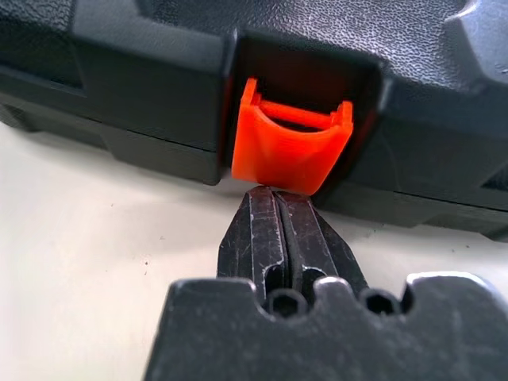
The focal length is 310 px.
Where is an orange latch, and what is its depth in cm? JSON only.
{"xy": [274, 155], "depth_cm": 7.7}
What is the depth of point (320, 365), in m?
0.042
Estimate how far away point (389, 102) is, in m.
0.064
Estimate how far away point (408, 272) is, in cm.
10.8
